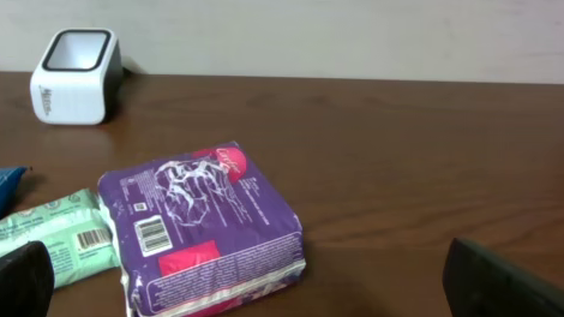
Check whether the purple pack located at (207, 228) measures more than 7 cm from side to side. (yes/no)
Yes.
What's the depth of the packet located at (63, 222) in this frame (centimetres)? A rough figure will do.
29 cm.
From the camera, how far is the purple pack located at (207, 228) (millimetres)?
255 mm.
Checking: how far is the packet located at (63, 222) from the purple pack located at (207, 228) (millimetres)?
117 mm.
